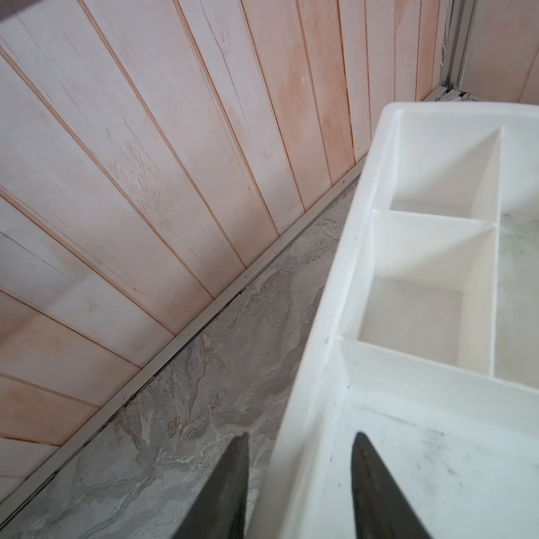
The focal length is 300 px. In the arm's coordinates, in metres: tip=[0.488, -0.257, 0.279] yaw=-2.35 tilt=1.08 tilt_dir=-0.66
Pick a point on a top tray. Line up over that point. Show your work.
Top tray: pixel (529, 280)
Where the gripper would land: (300, 446)
Error right in the image ≈ 0.114 m
Error up in the image ≈ 0.078 m
Image right, in the arm's axes = (cos(yaw), sin(yaw)) = (cos(-2.35), sin(-2.35)) = (-0.703, -0.711)
Image up, in the arm's axes = (-sin(yaw), cos(yaw)) = (0.711, -0.703)
Move = error right × image right + error up × image up = 0.114 × (-0.703, -0.711) + 0.078 × (0.711, -0.703) = (-0.025, -0.136) m
New position = tip + move = (0.488, -0.257) + (-0.025, -0.136) = (0.463, -0.393) m
Distance to move = √((-0.025)² + (-0.136)²) = 0.138 m
Lined up already (within 0.02 m)? 0.138 ≥ 0.02, so no
